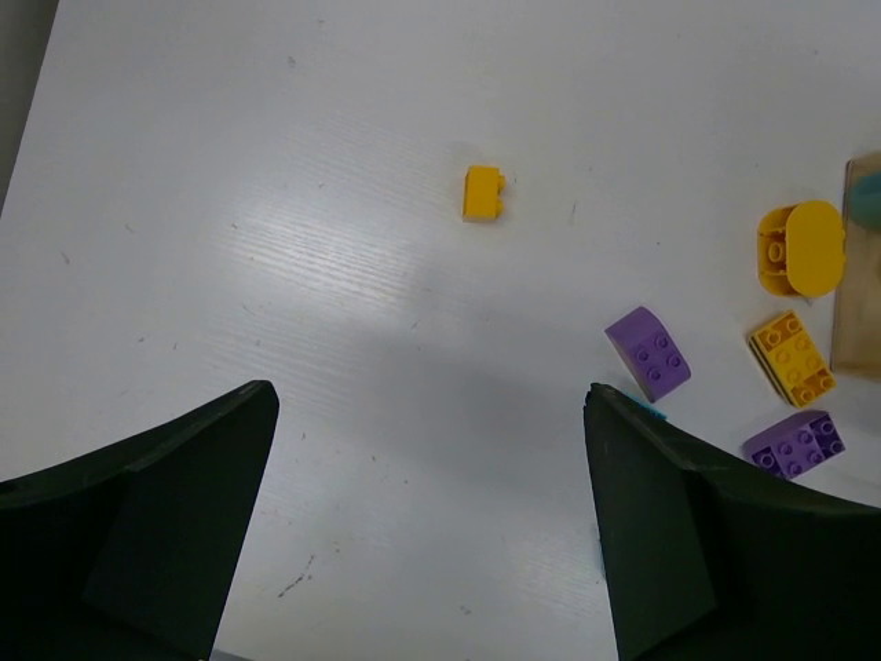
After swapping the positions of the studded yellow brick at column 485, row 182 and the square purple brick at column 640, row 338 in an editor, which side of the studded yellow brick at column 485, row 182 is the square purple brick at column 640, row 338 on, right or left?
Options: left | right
left
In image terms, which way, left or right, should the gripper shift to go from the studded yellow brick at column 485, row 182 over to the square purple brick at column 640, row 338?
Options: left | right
right
